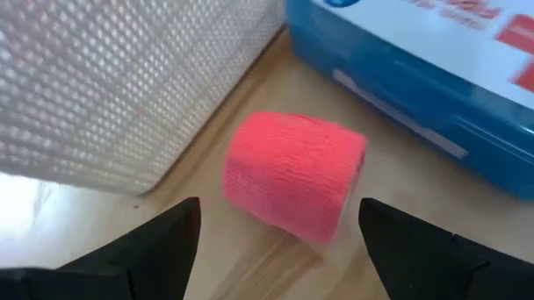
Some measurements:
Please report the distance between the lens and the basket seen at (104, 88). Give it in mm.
107 millimetres, roughly.
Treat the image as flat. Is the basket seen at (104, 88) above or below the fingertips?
In the image, the basket seen at (104, 88) is above the fingertips.
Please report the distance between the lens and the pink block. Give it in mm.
107 millimetres, roughly.
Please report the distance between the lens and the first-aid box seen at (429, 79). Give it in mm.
114 millimetres, roughly.
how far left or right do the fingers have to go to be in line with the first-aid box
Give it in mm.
Roughly 60 millimetres right for the first-aid box.
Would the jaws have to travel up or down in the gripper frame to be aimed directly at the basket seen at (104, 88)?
It's up in the gripper's frame.
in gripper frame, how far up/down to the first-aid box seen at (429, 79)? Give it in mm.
Move the gripper 47 millimetres up.
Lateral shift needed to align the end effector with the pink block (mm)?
My estimate is 4 millimetres right.
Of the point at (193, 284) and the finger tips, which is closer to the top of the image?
The finger tips are nearer the top of the image than the point at (193, 284).
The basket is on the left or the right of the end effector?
It's left for the basket.
